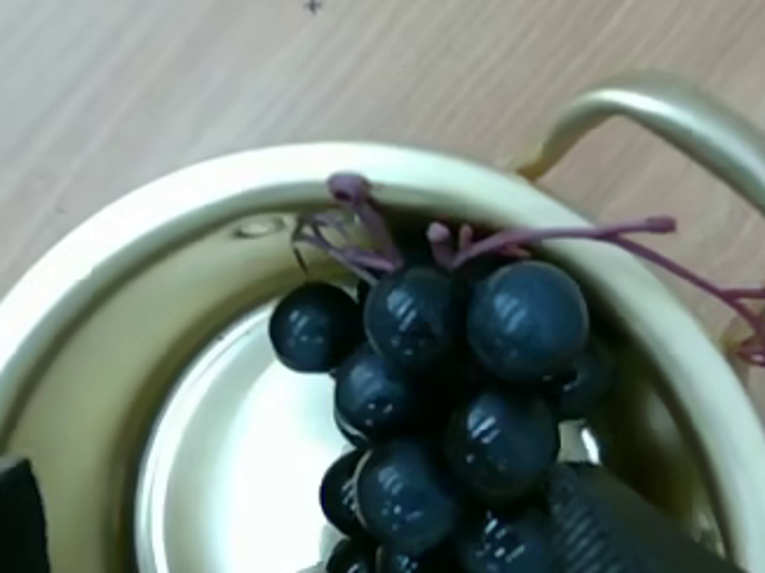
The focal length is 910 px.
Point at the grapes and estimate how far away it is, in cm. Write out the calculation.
Location: (439, 480)
Edges: (370, 448), (435, 546)
Size in pixels = √((435 − 370)² + (546 − 448)²) = 118 px
Physical size ≈ 2.0 cm
Distance from the camera = focal length × physical size ÷ size in pixels = 910 × 2.0 ÷ 118 = 15.4 cm
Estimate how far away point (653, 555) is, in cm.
8.7
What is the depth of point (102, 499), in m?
0.223
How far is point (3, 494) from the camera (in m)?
0.106
